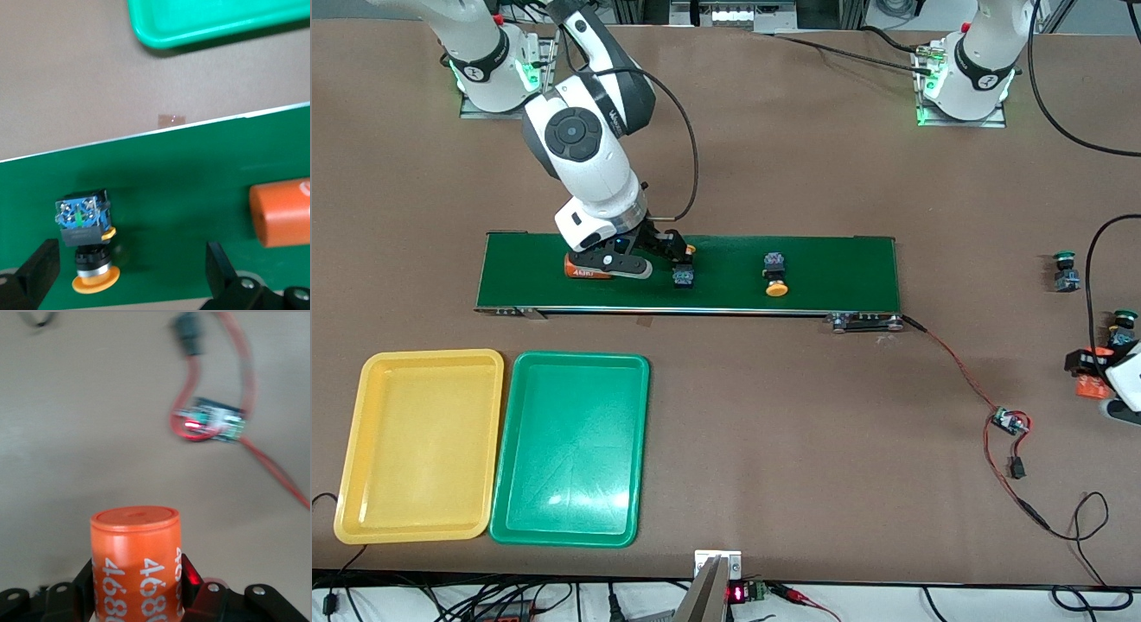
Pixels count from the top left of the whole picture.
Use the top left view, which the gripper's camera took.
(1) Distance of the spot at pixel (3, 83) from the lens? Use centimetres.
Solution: 28.7 centimetres.
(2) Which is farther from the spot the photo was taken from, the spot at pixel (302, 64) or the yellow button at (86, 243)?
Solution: The spot at pixel (302, 64).
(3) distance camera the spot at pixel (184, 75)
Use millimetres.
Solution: 263 millimetres.
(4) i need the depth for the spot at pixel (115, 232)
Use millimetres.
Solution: 217 millimetres.
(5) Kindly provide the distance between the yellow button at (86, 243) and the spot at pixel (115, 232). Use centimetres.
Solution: 3.5 centimetres.
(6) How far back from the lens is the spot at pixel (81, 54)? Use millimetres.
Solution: 272 millimetres.
